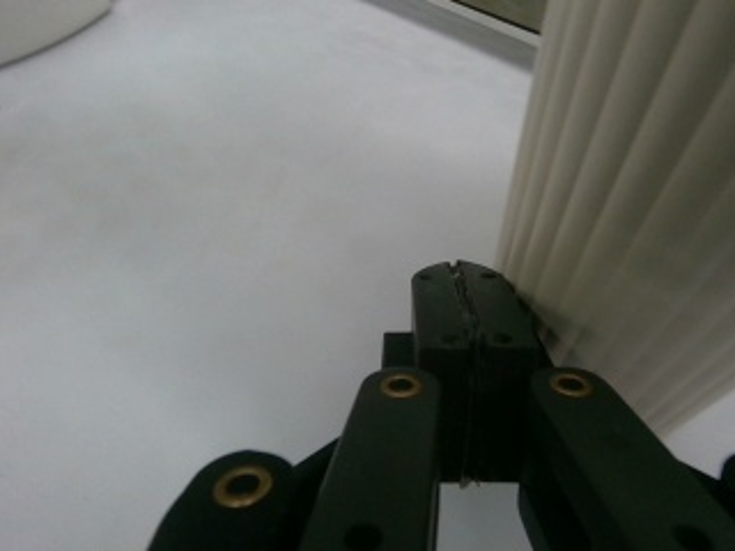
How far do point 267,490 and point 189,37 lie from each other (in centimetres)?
23.2

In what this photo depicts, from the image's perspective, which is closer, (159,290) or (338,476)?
(338,476)

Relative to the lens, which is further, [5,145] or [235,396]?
[5,145]

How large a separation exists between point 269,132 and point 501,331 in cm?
14.3

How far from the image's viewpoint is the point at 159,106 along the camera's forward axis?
20.8 cm

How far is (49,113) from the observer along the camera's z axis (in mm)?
212

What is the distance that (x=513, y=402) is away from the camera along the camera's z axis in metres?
0.078

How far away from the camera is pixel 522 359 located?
0.076 meters

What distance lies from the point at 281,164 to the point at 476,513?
0.131 metres

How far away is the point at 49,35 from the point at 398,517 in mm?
270

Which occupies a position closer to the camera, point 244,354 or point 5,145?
point 244,354

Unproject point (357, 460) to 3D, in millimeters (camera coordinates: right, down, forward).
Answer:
(-1, 22, 59)

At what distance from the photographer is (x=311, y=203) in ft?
0.563

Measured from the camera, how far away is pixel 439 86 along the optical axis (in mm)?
201

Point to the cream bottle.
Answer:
(706,196)

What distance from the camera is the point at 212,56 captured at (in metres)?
0.225

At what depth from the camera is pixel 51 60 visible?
0.233 meters

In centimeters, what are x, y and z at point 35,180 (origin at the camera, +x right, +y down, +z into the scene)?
(-11.9, -3.4, 19.0)
